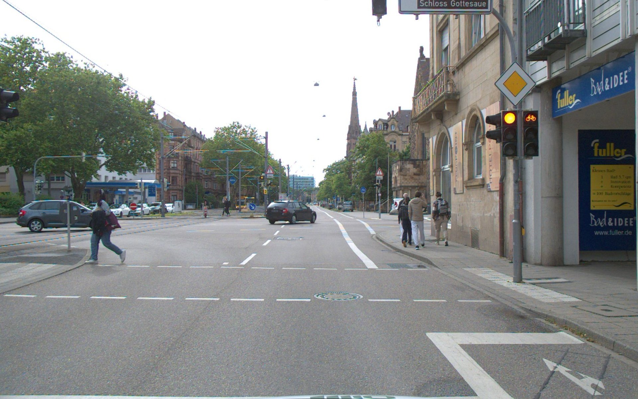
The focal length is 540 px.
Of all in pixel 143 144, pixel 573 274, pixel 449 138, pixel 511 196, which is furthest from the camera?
pixel 143 144

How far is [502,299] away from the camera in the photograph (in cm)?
834

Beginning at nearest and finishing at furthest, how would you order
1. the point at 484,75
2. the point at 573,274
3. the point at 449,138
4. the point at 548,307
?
the point at 548,307, the point at 573,274, the point at 484,75, the point at 449,138

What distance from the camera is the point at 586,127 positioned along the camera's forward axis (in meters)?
12.3

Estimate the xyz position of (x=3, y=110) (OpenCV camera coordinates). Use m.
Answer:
(-5.51, -1.41, 9.21)

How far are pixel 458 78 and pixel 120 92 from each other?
62765 mm

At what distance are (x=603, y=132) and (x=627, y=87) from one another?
330 centimetres

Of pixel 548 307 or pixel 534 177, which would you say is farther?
pixel 534 177

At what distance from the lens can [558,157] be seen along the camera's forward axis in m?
12.1

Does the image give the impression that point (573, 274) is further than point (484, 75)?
No

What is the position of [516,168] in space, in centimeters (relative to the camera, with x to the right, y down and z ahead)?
(462, -64, 1289)

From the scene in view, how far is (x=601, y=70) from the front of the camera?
1011 cm

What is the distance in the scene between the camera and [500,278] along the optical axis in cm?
1054

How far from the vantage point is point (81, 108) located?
6612 cm

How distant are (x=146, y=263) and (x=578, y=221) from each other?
33.0ft

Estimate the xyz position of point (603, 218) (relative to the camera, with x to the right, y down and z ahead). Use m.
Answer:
(6.43, 0.49, 12.37)

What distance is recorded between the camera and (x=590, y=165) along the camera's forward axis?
12.4 m

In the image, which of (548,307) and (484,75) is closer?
(548,307)

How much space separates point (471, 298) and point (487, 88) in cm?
811

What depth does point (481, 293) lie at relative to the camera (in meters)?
8.77

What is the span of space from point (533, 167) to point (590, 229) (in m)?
1.87

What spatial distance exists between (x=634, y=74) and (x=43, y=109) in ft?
232

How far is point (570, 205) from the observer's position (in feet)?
40.3
